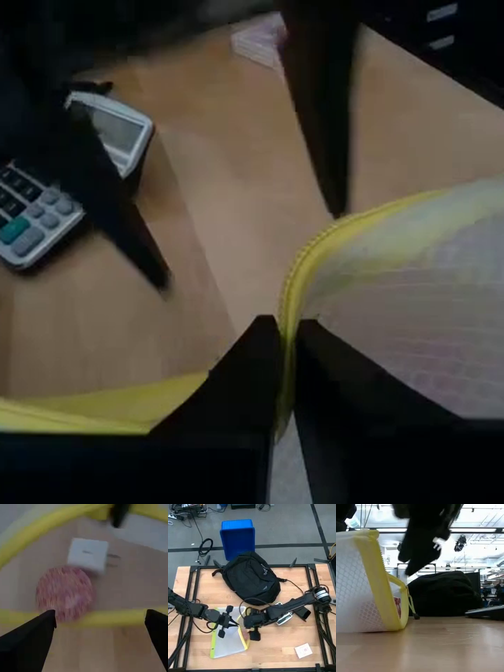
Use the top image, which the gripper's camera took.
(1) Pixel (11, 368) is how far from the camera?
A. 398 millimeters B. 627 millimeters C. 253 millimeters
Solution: C.
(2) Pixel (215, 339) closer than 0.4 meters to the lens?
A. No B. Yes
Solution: B.
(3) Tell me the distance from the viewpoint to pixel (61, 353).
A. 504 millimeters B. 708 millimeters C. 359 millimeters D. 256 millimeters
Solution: D.
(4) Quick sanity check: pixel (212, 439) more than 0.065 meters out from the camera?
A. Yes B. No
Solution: B.
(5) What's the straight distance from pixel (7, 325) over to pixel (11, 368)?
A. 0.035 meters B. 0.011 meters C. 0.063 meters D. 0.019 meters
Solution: A.
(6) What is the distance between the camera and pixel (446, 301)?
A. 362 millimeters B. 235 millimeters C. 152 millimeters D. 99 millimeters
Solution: B.
